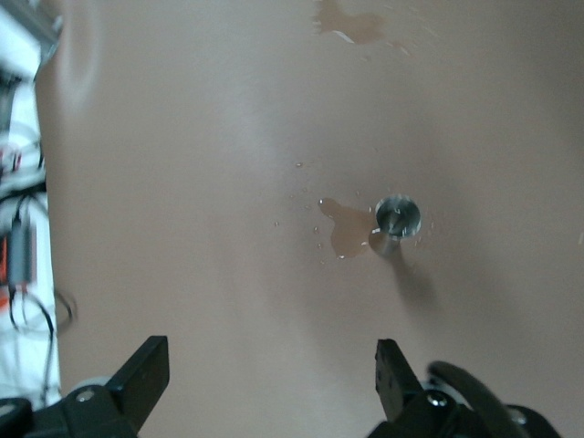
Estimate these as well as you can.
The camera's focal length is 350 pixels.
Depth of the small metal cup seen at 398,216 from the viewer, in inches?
About 15.5 inches
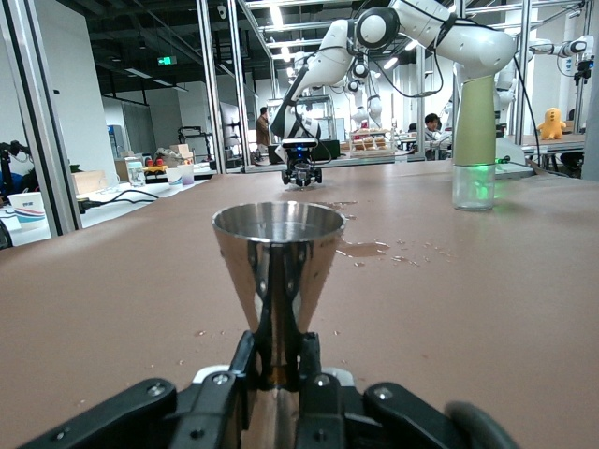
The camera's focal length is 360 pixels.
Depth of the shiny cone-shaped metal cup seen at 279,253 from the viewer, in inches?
About 4.2 inches
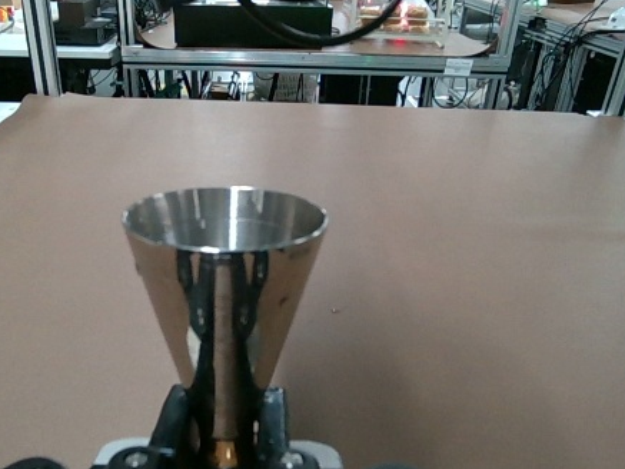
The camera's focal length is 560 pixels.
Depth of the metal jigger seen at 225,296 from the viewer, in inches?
About 4.3 inches
